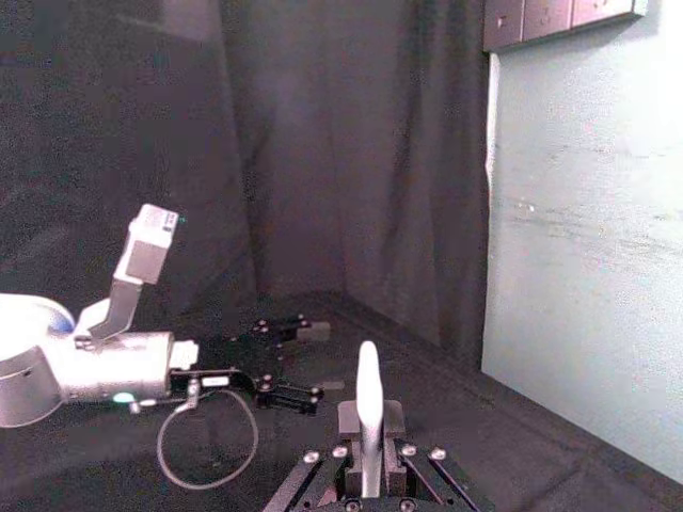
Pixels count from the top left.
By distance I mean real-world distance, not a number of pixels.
The straight-line distance between point x=435, y=229 and point x=660, y=339 is 15.7 inches.
Weighing point x=28, y=158 against point x=435, y=229 for camera distance, the nearer is point x=28, y=158.
The distance separating point x=28, y=158 and point x=54, y=190 is roughly 2.1 inches.
The distance between the lens and point x=602, y=257 is 27.1 inches.
In this image, the depth of point x=642, y=456 is roughly 27.7 inches.
Seen from the camera, point x=54, y=190 lies at a depth of 24.4 inches.
